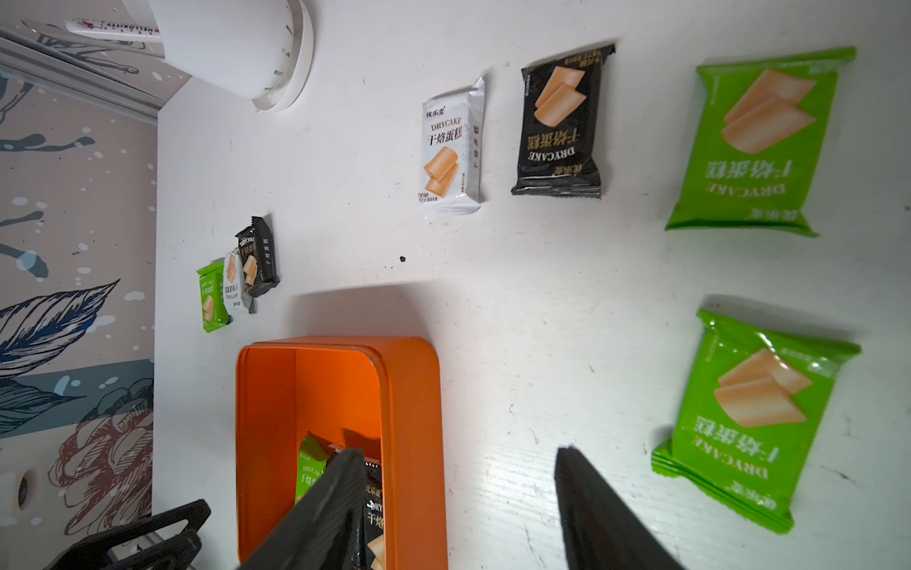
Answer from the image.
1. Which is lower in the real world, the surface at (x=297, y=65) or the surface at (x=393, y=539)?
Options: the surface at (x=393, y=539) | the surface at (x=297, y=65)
the surface at (x=297, y=65)
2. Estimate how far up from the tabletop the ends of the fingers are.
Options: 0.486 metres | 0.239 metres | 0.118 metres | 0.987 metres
0.118 metres
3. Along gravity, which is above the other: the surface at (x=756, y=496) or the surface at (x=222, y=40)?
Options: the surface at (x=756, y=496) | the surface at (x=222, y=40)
the surface at (x=222, y=40)
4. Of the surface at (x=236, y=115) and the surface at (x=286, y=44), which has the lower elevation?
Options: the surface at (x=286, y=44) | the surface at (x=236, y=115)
the surface at (x=236, y=115)
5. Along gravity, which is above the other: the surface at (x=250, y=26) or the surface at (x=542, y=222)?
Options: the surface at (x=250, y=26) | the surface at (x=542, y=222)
the surface at (x=250, y=26)
